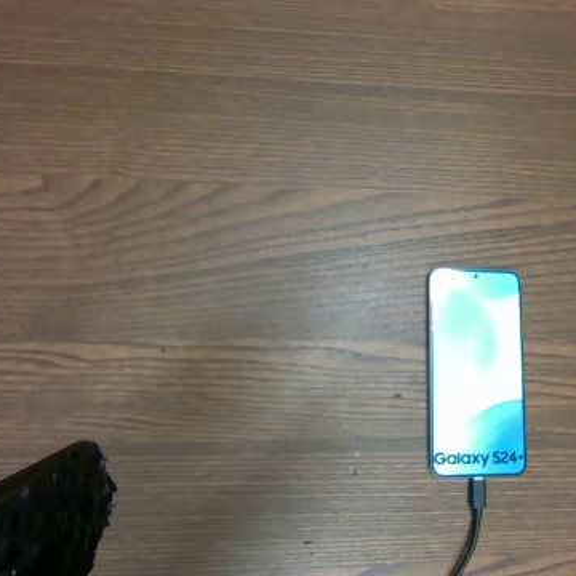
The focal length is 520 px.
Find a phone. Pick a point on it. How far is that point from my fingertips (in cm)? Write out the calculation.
Where the fingertips would meet: pixel (357, 472), depth ≈ 9.5 cm
Phone: pixel (477, 362), depth ≈ 40.5 cm
Ahead = object depth - fingertip depth = 40.5 - 9.5 = 31.0 cm
Right of the fingertips ≈ 9.0 cm
Down from the fingertips ≈ 2.4 cm
Distance = √(ahead² + right² + down²) = √(31.0² + 9.0² + 2.4²) = 32.4 cm
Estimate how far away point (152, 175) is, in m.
0.40
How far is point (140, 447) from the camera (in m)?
0.37
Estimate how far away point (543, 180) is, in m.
0.45
